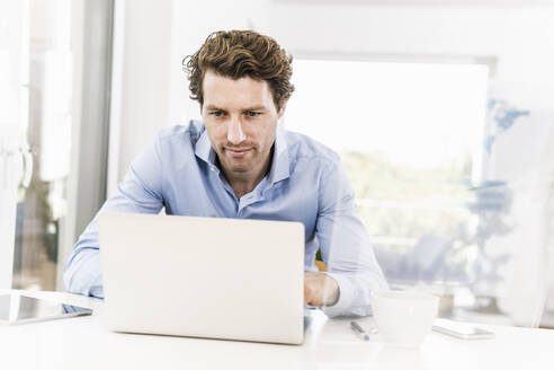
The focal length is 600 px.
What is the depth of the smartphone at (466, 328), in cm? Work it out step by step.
Opposite edges: (432, 324), (492, 336)
Physical span across the view ≈ 9.7 cm
Span in the image = √((492 - 432)² + (336 - 324)²) = 61 px
Depth = focal length · physical span / span in the image = 600 · 9.7 / 61 = 95.4 cm
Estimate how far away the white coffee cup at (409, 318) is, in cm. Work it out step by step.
Opposite edges: (372, 311), (438, 311)
Physical span across the view ≈ 9.1 cm
Span in the image = 438 - 372 = 66 px
Depth = focal length · physical span / span in the image = 600 · 9.1 / 66 = 82.7 cm
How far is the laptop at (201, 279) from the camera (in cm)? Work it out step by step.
Opposite edges: (102, 274), (303, 284)
Physical span across the view ≈ 27.2 cm
Span in the image = √((303 - 102)² + (284 - 274)²) = 201 px
Depth = focal length · physical span / span in the image = 600 · 27.2 / 201 = 81.2 cm
